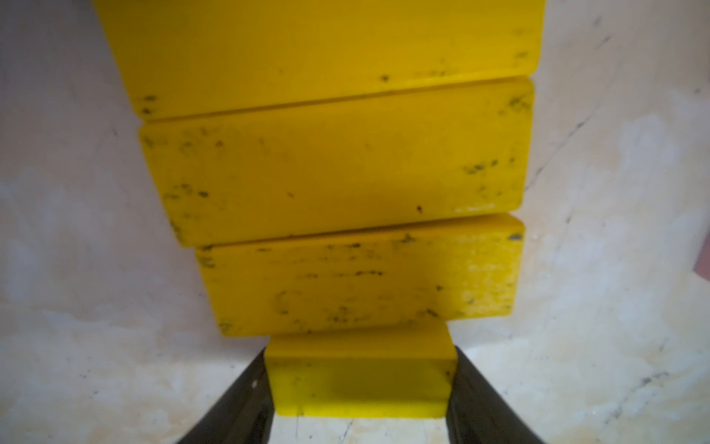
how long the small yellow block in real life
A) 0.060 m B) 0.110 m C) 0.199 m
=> A
